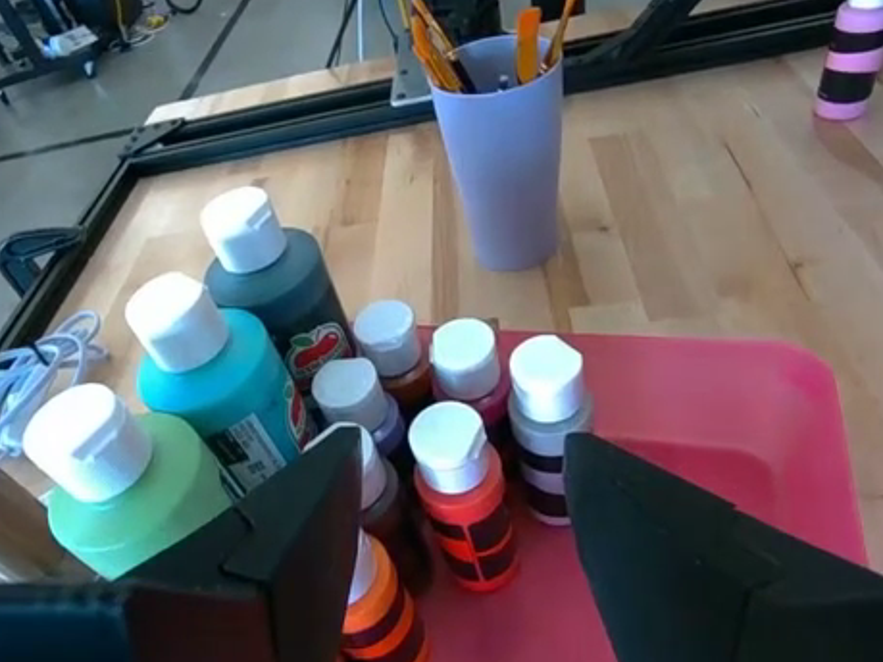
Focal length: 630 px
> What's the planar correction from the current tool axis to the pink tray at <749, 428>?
right by 0.148 m and down by 0.078 m
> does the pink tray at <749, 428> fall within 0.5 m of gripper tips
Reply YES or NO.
YES
